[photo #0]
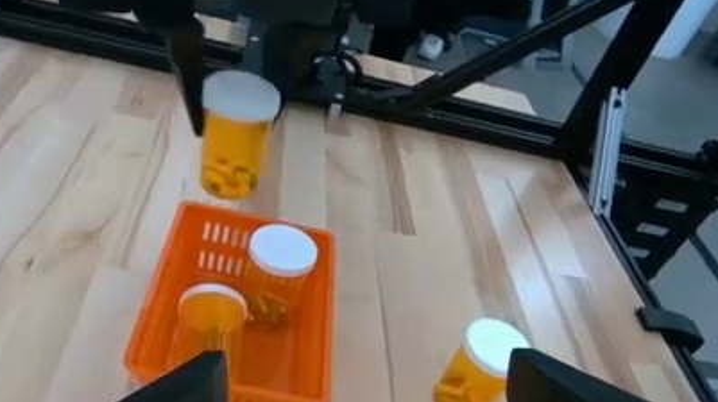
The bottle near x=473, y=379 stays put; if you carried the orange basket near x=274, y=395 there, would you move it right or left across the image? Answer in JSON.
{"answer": "right"}
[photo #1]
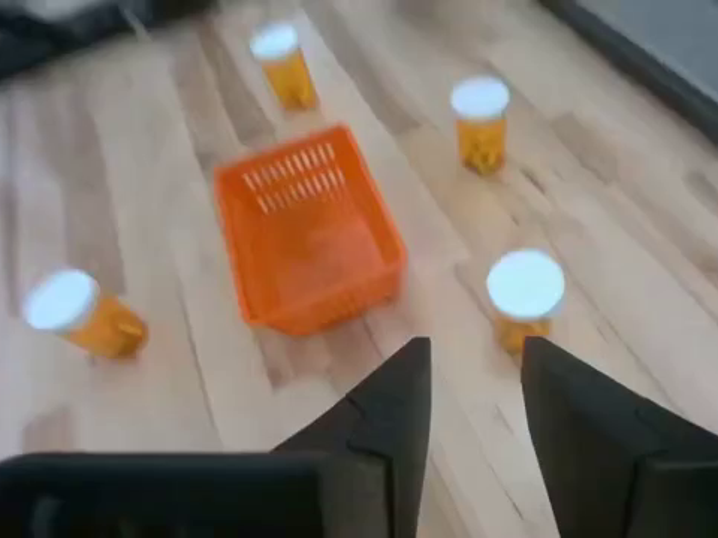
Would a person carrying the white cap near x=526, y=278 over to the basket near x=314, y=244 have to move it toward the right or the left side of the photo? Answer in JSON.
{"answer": "left"}
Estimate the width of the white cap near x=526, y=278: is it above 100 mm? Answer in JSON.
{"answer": false}
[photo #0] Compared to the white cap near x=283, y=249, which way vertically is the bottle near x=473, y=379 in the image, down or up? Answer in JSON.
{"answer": "down"}
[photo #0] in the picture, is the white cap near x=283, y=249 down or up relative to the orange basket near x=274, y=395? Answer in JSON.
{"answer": "up"}
